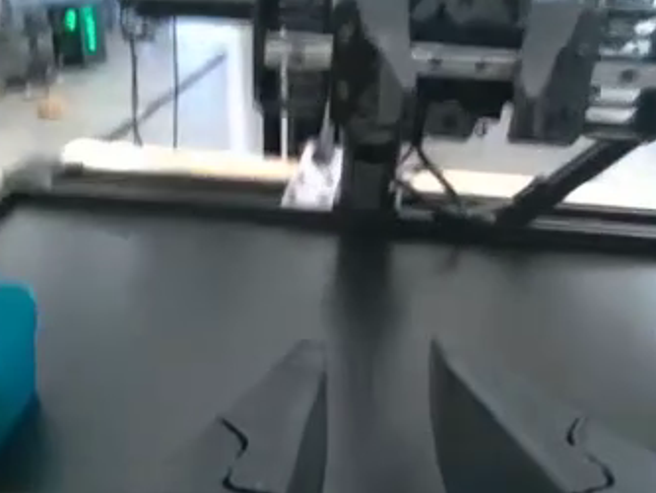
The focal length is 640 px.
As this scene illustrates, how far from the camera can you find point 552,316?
49.5cm

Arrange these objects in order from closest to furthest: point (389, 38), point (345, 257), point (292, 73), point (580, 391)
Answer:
point (389, 38) < point (292, 73) < point (580, 391) < point (345, 257)

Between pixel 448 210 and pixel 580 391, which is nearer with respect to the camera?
pixel 580 391

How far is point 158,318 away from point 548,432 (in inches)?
17.20

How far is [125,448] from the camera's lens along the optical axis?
35.8 cm

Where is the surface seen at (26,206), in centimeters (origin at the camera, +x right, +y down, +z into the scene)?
(-31.1, -4.2, 65.3)

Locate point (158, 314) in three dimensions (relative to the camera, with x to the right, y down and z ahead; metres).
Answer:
(-0.128, 0.052, 0.481)

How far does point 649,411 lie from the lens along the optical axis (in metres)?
0.401

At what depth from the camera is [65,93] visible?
4335mm

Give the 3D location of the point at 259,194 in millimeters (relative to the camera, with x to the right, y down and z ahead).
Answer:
(-73, -55, 673)

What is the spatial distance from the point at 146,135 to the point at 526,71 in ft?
11.426

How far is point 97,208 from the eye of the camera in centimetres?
65.1

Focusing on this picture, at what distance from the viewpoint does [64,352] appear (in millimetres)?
438

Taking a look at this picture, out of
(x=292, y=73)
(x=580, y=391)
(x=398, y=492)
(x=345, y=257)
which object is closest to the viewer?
(x=292, y=73)

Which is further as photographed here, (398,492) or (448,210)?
(448,210)

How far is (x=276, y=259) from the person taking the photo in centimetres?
56.4

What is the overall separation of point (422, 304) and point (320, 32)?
270mm

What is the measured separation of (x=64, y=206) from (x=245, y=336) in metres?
0.305

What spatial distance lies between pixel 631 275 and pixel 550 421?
540 millimetres

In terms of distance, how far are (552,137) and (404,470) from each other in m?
0.199

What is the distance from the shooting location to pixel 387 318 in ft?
1.600

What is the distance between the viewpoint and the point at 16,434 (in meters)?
0.365

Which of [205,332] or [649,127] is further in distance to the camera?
[205,332]
